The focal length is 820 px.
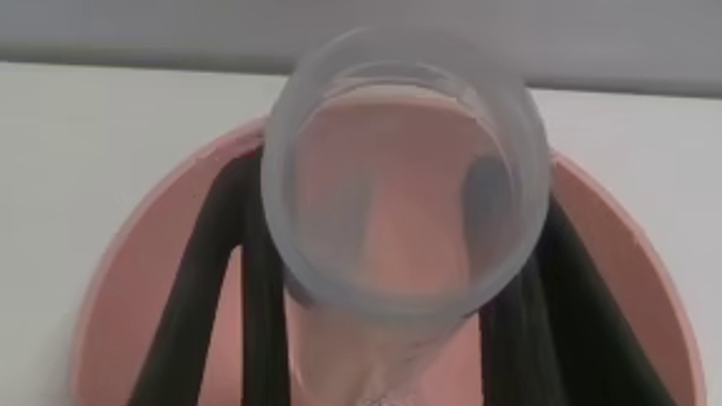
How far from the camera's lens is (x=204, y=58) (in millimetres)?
311

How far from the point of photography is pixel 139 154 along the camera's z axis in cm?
29.7

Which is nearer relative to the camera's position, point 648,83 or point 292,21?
point 292,21

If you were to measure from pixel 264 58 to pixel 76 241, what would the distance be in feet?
0.320

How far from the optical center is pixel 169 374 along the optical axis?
8.6cm

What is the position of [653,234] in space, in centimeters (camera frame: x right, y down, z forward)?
(10.2, 1.1, 29.3)

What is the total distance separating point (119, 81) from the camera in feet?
1.019

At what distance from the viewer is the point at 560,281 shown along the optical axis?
0.096m

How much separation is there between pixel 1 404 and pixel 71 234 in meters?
0.062

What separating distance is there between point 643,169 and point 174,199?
0.175 metres

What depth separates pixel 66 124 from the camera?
11.86 inches

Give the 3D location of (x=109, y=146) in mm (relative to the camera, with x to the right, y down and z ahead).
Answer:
(-94, -21, 298)

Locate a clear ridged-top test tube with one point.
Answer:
[404, 209]

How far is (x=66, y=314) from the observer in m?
0.269

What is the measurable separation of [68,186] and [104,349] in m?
0.107

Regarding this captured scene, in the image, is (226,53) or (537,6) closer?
(537,6)

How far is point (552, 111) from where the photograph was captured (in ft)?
1.030
